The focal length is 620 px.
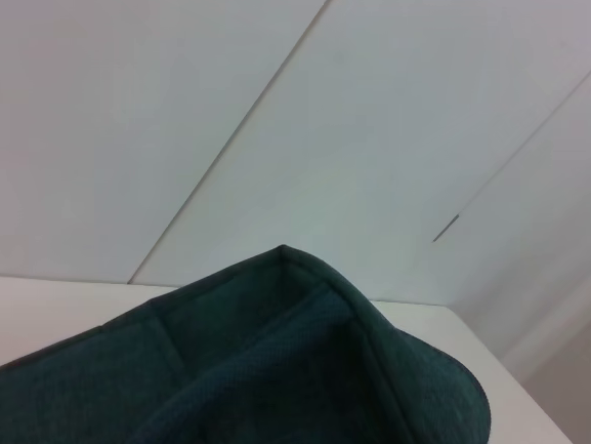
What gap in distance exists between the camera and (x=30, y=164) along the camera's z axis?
35.7 centimetres

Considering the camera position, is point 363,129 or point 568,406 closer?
point 363,129

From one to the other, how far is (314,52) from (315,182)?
0.131 metres

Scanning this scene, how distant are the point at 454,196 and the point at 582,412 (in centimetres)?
120.5

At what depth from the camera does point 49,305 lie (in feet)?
1.372

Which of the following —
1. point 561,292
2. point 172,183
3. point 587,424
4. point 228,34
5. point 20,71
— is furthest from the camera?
point 587,424

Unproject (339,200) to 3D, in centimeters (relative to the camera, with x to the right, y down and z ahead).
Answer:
(4.0, -1.9, 56.0)

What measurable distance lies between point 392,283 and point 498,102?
26.3 cm

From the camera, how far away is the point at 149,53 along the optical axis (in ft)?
1.138

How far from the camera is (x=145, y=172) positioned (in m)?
0.408

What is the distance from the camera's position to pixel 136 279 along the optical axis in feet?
1.591

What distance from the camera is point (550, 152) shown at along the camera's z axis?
737 millimetres

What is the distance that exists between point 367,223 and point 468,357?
0.315 m

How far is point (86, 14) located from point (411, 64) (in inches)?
10.02

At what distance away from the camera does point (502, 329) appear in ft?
3.921

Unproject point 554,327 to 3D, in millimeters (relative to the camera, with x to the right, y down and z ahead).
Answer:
(585, 239, 1435)

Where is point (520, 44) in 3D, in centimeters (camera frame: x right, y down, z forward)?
(19.2, -15.2, 54.2)

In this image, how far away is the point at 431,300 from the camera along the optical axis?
88.0cm

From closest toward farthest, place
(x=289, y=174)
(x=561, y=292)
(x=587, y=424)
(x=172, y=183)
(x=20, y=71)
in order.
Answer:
1. (x=20, y=71)
2. (x=172, y=183)
3. (x=289, y=174)
4. (x=561, y=292)
5. (x=587, y=424)

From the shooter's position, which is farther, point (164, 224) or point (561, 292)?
point (561, 292)

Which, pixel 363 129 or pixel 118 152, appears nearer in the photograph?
pixel 118 152

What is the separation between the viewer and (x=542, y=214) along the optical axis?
2.859 ft

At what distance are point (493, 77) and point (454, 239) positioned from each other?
260 mm
